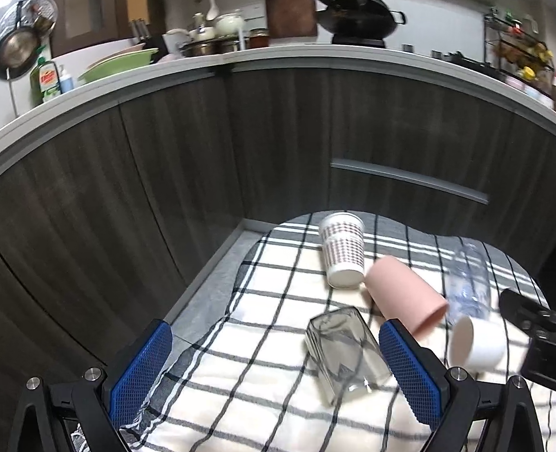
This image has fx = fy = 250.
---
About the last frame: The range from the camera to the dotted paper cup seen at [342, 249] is 0.334m.
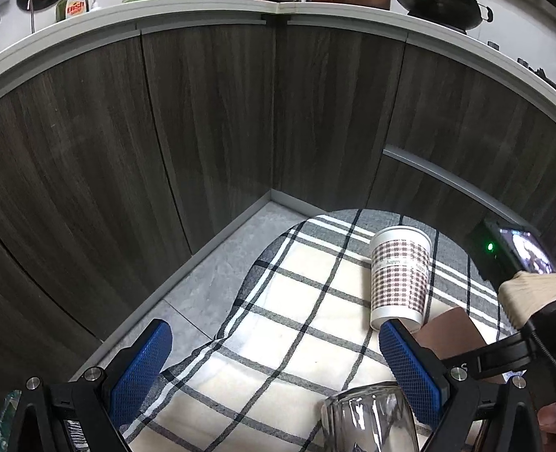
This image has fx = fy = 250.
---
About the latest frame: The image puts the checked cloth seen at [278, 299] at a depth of 0.254m.
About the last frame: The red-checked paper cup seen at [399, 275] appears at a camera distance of 0.215m.
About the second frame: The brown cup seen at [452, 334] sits 0.168m from the camera.
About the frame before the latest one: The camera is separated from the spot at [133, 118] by 0.516m.
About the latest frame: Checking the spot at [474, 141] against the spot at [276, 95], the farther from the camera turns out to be the spot at [276, 95].
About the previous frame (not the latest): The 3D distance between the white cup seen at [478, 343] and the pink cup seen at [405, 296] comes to 0.111m.
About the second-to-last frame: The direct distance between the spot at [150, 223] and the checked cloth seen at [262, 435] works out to 0.621m.
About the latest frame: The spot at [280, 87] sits 0.749m from the camera.
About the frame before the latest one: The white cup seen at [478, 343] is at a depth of 0.189m.
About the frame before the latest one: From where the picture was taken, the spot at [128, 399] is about 0.058m away.
